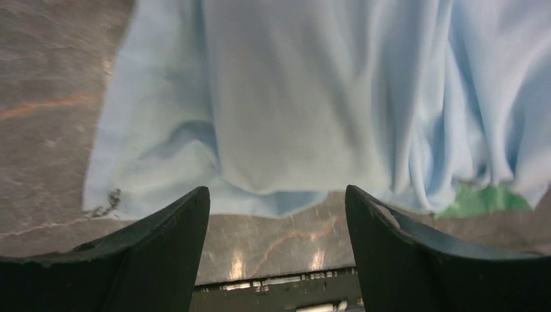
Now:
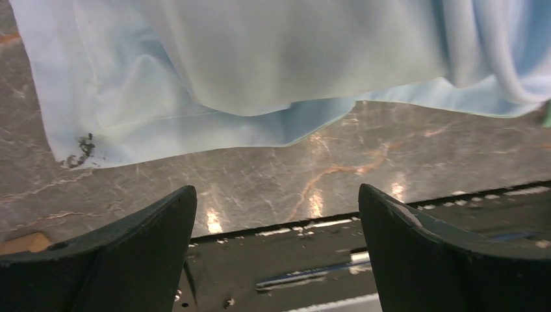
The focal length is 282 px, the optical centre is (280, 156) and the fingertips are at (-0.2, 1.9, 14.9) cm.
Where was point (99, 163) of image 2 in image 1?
[120, 216]
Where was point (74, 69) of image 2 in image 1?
[130, 138]
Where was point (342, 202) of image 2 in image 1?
[296, 263]
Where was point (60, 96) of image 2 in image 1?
[109, 157]
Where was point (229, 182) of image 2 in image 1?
[209, 239]
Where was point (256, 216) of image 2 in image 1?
[224, 270]
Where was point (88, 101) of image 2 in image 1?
[129, 163]
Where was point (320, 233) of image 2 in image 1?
[273, 290]
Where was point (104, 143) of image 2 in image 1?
[128, 198]
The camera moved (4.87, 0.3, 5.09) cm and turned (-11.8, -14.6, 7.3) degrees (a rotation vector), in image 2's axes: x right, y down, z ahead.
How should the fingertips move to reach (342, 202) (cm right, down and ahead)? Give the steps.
Same point in image 1: (296, 263)
Lens distortion: small
Corrected for the turn = (296, 263) rotated by (11.8, 14.6, -7.3) degrees = (378, 197)
Disparity in x = 378 - 342 = 36 px
Pixels from centre = 378 - 280 = 98 px
Depth = (focal length × move right - pixels from centre × move ahead) / disparity = (282 × 4.87 - 98 × 5.09) / 36 = (1373.34 - 498.82) / 36 = 874.52 / 36 = 24.3 cm
Right of the camera = (x - centre x) × depth / focal length = (342 - 280) × 24.3 / 282 = 5.3 cm
Down from the camera = (y - centre y) × depth / focal length = (202 - 156) × 24.3 / 282 = 4.0 cm
Offset = (right, down, depth) - fingertips = (5.3, 4.0, 24.3) - (-0.2, 1.9, 14.9) = (5.5, 2.1, 9.4) cm
Between the fingers? no
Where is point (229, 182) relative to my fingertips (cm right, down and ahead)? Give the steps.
Same point in image 1: (209, 239)
Lens distortion: small
Corrected for the turn = (209, 239) rotated by (11.8, 14.6, -7.3) degrees = (290, 181)
Disparity in x = 290 - 229 = 61 px
Pixels from centre = 290 - 280 = 10 px
Depth = (focal length × move right - pixels from centre × move ahead) / disparity = (282 × 4.87 - 10 × 5.09) / 61 = (1373.34 - 50.9) / 61 = 1322.44 / 61 = 21.7 cm
Right of the camera = (x - centre x) × depth / focal length = (229 - 280) × 21.7 / 282 = -3.9 cm
Down from the camera = (y - centre y) × depth / focal length = (182 - 156) × 21.7 / 282 = 2.0 cm
Offset = (right, down, depth) - fingertips = (-3.9, 2.0, 21.7) - (-0.2, 1.9, 14.9) = (-3.7, 0.1, 6.8) cm
Between the fingers? no
